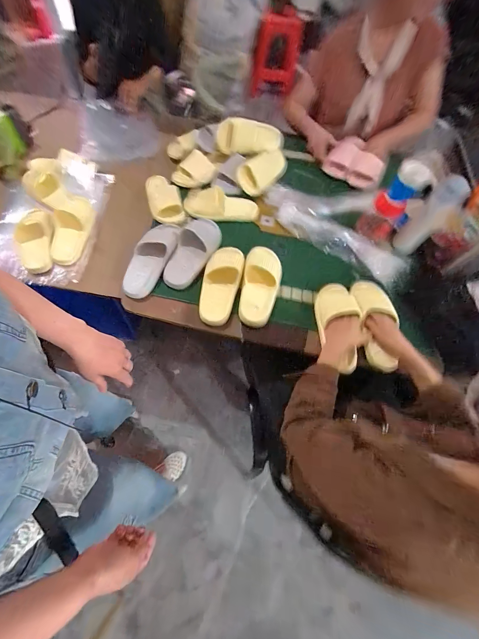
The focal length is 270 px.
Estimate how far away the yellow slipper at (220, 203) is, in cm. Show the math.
Edge pixels: (184, 199), (258, 212)
True span parallel to the image plane ≈ 26.0 cm
Span in pixels = √((258 - 184)² + (212 - 199)²) = 75 px
Depth = focal length × true span / span in pixels = 270 × 26.0 / 75 = 93.6 cm
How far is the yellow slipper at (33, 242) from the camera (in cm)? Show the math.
Edge pixels: (34, 209), (34, 274)
True span parallel to the image plane ≈ 20.6 cm
Span in pixels = 274 - 209 = 65 px
Depth = focal length × true span / span in pixels = 270 × 20.6 / 65 = 85.6 cm
